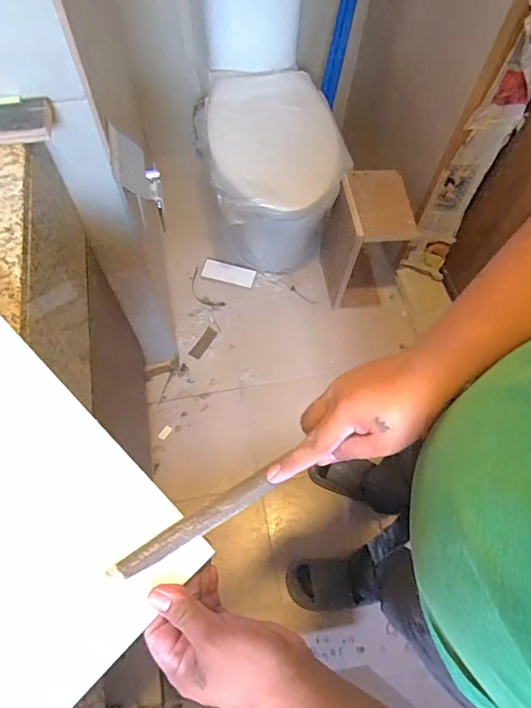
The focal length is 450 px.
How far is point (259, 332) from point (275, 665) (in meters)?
1.244

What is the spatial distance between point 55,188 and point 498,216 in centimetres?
113.7

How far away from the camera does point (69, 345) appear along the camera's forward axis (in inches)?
25.38

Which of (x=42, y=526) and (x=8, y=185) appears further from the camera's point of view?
(x=8, y=185)

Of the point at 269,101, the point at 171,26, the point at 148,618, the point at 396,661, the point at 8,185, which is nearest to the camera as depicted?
the point at 148,618

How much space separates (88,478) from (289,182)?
107.3 cm

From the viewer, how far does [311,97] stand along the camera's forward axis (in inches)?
53.98

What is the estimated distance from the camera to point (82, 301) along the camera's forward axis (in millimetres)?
753

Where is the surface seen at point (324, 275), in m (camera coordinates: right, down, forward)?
(0.206, -0.271, 1.572)

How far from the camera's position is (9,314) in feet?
1.617

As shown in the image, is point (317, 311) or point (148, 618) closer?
point (148, 618)

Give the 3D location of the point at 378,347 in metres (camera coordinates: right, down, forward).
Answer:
(0.383, -0.023, 1.543)

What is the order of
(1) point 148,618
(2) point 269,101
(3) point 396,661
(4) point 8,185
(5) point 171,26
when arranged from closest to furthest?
(1) point 148,618 → (4) point 8,185 → (3) point 396,661 → (2) point 269,101 → (5) point 171,26

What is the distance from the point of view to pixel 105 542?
0.387 meters

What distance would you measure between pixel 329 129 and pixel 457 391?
121.8 centimetres

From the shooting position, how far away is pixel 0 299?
1.653ft

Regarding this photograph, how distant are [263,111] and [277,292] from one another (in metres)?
0.555

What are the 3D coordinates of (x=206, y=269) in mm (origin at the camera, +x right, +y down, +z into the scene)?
(-205, -295, 1584)

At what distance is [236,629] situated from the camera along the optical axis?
1.067ft

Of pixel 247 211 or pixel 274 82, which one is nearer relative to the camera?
pixel 247 211

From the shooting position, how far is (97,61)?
135.8cm

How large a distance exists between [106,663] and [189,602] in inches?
3.27

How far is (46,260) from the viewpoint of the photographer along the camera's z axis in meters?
0.618
